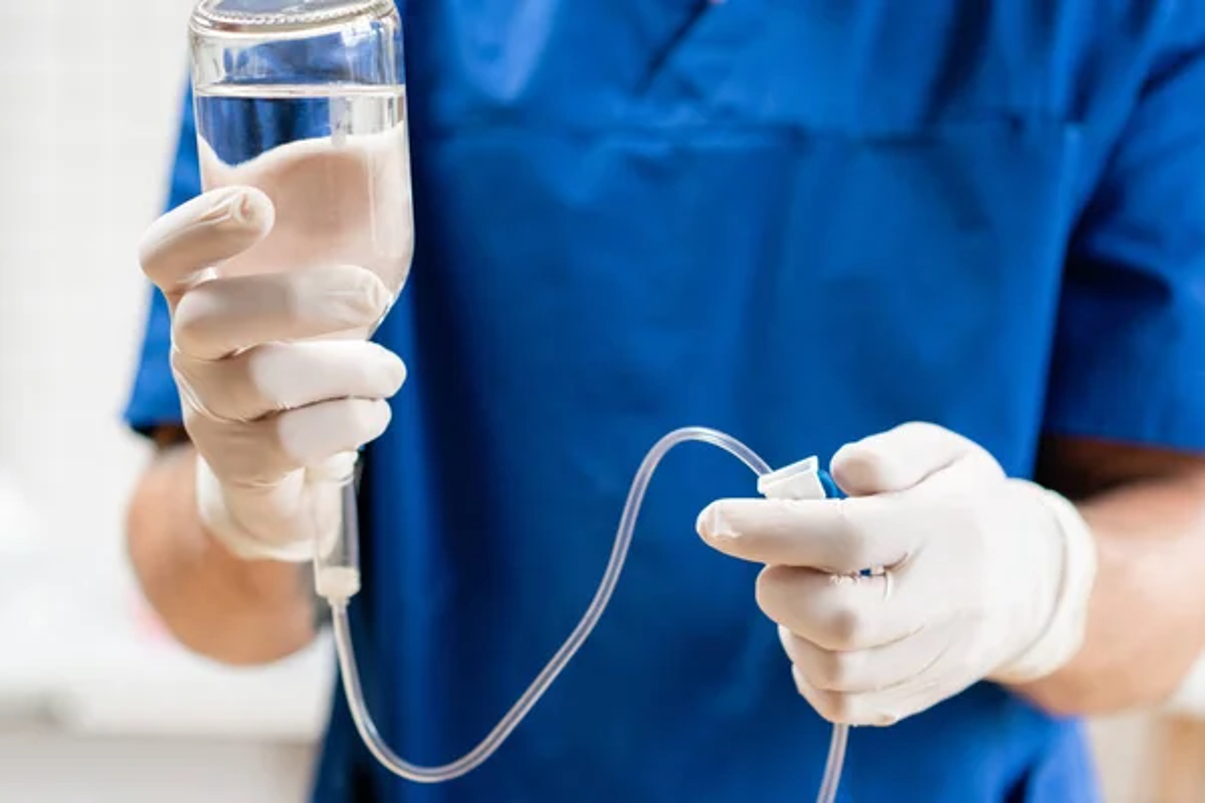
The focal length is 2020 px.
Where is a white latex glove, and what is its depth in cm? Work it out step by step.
Position in the image: (932, 581)
Opposite edges: (699, 532), (1093, 577)
Apparent size = sqrt((1093 - 699)^2 + (577 - 532)^2) = 397 px
True size: about 15.0 cm
Distance from the camera = focal length * true size / apparent size = 2020 * 15.0 / 397 = 76.3 cm
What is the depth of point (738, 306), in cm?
87.2
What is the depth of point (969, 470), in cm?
78.2
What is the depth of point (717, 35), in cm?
87.0
